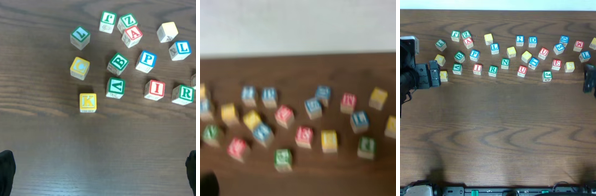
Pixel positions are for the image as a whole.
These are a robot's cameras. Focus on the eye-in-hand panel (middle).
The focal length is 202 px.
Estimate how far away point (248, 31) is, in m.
0.53
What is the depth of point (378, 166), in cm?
39.8
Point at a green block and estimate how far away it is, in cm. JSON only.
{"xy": [282, 159], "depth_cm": 38.9}
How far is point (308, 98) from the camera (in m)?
0.50
